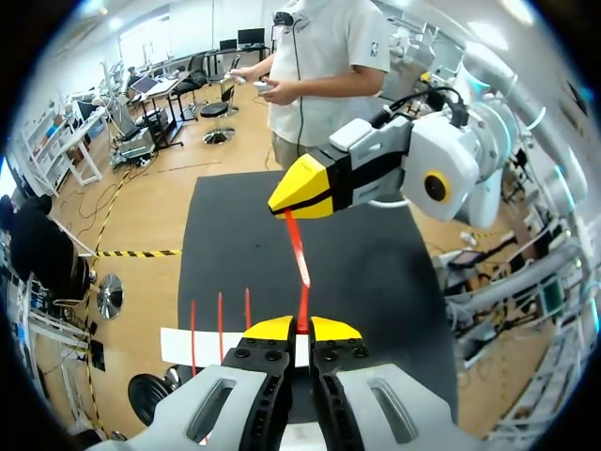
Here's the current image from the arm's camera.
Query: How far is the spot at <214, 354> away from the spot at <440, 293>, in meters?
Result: 0.579m
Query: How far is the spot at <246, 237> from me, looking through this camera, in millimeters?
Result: 480mm
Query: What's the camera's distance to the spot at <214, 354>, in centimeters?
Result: 24.7cm
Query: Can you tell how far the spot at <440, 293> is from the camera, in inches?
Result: 18.2in
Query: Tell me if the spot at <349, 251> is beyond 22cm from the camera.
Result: yes
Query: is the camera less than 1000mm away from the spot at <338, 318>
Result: yes
